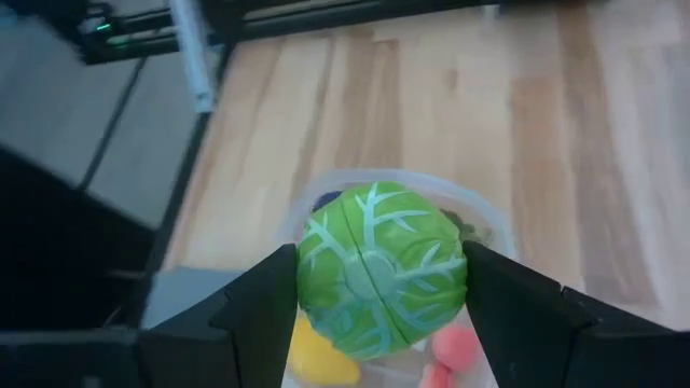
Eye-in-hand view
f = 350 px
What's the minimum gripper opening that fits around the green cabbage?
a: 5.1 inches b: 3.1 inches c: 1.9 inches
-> c
